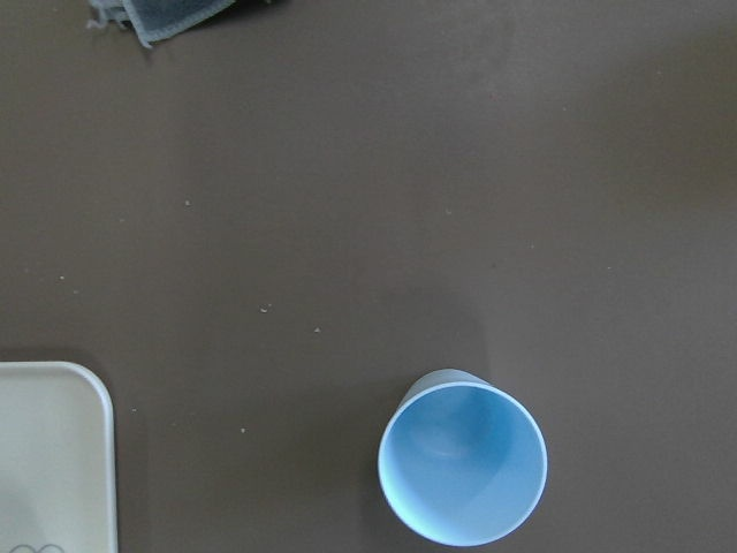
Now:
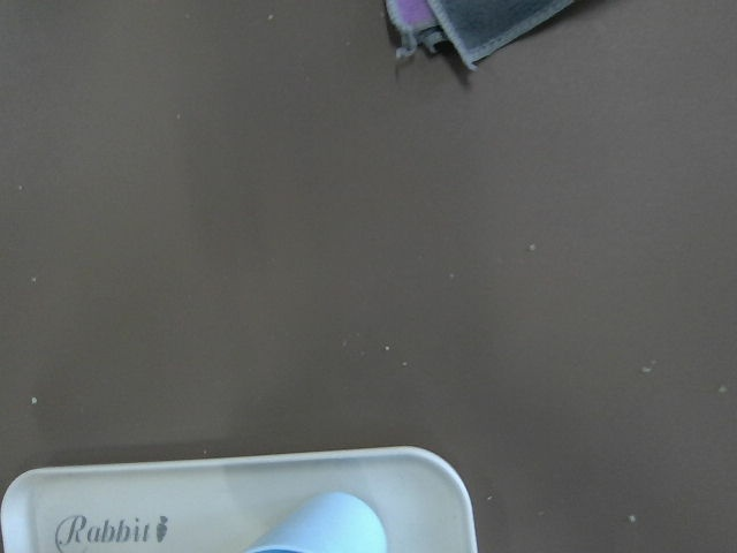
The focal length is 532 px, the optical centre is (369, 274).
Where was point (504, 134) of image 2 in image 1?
[175, 106]
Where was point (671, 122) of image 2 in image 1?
[300, 115]
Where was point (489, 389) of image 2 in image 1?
[142, 319]
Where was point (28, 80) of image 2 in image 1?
out of view
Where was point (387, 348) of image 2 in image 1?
[62, 277]
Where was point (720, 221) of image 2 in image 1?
[327, 198]
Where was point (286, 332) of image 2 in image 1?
out of view
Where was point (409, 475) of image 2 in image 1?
[68, 387]
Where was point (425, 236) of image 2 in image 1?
[103, 184]
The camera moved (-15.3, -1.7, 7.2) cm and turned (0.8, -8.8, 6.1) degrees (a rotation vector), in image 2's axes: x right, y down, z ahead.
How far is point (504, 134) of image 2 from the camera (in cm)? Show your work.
In image 1: (175, 106)
Lens distortion: small
Without the rotation = (175, 106) rotated by (-0.8, 8.8, -6.1) degrees = (248, 138)
Disparity in x = 248 − 504 = -256 px
Pixels from centre = 248 − 369 = -121 px
Depth = (focal length × move right − pixels from centre × move ahead) / disparity = (532 × (-15.3) − (-121) × 7.2) / (-256) = (-8139.6 − (-871.2)) / (-256) = -7268.4 / (-256) = 28.4 cm
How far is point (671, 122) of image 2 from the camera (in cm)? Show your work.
In image 1: (300, 115)
Lens distortion: small
Without the rotation = (300, 115) rotated by (-0.8, 8.8, -6.1) degrees = (366, 128)
Disparity in x = 366 − 671 = -305 px
Pixels from centre = 366 − 369 = -3 px
Depth = (focal length × move right − pixels from centre × move ahead) / disparity = (532 × (-15.3) − (-3) × 7.2) / (-305) = (-8139.6 − (-21.6)) / (-305) = -8118 / (-305) = 26.6 cm
